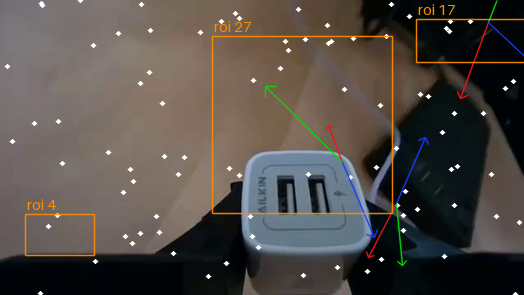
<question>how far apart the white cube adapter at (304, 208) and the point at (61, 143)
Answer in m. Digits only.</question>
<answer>0.141</answer>
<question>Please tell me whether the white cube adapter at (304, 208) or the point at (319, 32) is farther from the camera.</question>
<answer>point at (319, 32)</answer>
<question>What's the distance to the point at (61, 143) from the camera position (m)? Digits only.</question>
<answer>0.142</answer>
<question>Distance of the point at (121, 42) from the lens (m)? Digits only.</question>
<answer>0.203</answer>
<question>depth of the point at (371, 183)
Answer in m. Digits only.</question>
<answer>0.232</answer>
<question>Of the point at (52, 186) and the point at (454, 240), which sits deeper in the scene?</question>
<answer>point at (454, 240)</answer>
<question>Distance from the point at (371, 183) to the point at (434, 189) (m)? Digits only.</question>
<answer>0.054</answer>
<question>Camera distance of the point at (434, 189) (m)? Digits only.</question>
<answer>0.230</answer>
